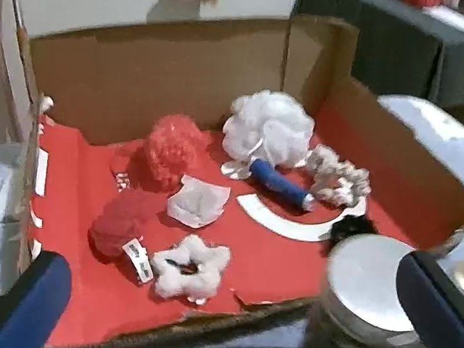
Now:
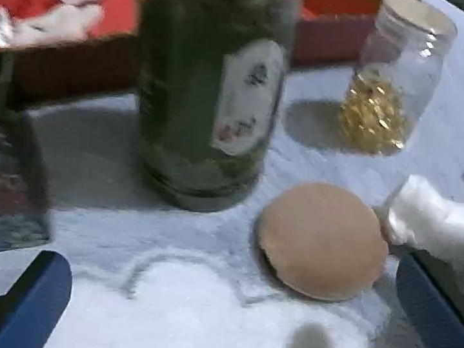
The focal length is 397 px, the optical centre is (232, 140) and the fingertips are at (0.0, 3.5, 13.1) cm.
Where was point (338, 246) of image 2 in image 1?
out of view
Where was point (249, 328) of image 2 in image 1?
out of view
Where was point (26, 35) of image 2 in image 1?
[169, 276]
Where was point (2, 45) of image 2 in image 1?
[146, 281]
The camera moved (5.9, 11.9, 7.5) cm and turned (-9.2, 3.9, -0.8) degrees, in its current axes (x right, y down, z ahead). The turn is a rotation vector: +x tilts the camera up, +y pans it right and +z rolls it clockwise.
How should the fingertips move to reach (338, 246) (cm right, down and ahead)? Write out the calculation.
Same point in image 1: out of view, so can't triangulate
Estimated depth ≈ 14.8 cm
Right of the camera ≈ 4.1 cm
Down from the camera ≈ 4.1 cm
From the fingertips = (right, down, depth) − fingertips = (4.1, 4.1, 14.8) − (0.0, 3.5, 13.1) = (4.1, 0.6, 1.7) cm
Between the fingers? maybe
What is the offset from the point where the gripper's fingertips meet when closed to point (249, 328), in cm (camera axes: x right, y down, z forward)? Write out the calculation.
Same point in image 1: out of view, so can't triangulate
Estimated depth ≈ 12.8 cm
Right of the camera ≈ 0.6 cm
Down from the camera ≈ 6.6 cm
From the fingertips = (right, down, depth) − fingertips = (0.6, 6.6, 12.8) − (0.0, 3.5, 13.1) = (0.6, 3.1, -0.3) cm
Between the fingers? no
